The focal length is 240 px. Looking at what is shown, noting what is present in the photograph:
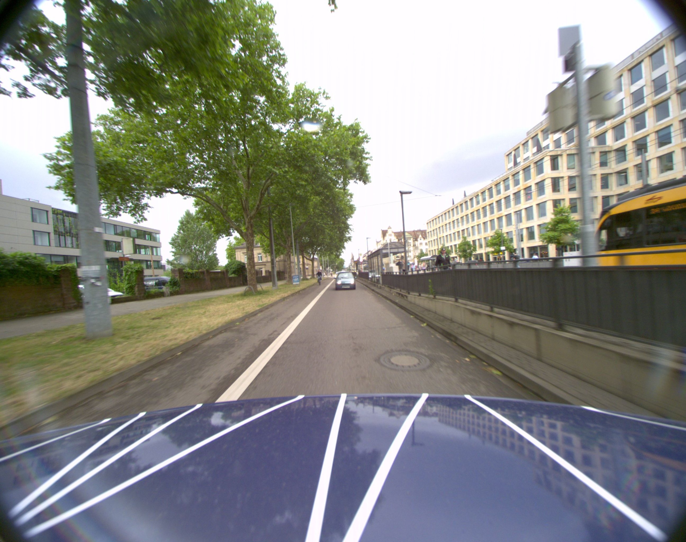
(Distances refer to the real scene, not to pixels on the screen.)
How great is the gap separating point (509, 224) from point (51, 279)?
213ft

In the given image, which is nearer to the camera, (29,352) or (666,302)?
(666,302)

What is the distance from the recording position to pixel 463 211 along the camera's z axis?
7030 cm

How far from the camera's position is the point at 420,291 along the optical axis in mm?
8585

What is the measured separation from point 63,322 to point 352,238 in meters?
27.4

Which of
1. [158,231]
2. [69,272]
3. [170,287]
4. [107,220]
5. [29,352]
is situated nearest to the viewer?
[29,352]

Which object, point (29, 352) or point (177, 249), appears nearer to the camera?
point (29, 352)

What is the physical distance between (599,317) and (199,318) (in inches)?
410

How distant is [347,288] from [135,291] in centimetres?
1600

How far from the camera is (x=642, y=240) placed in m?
8.36

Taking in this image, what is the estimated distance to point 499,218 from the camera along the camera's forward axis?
178 ft

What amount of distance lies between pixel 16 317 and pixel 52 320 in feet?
7.49

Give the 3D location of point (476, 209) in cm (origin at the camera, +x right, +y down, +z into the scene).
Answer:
(3409, -1656, 6223)

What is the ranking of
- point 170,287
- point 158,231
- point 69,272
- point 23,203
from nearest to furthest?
point 69,272
point 170,287
point 23,203
point 158,231

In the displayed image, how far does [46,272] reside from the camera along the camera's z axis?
1255 centimetres

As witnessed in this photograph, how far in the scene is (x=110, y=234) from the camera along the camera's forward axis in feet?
171

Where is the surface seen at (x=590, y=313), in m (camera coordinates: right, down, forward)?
(2.73, 0.44, 2.67)

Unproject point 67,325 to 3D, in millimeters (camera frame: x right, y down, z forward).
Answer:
(-10771, 2015, 9385)

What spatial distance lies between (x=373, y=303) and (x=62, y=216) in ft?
205

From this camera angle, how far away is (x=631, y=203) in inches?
342

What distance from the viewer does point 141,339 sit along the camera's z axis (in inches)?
248

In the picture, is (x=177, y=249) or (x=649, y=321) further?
(x=177, y=249)

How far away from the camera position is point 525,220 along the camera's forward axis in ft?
152
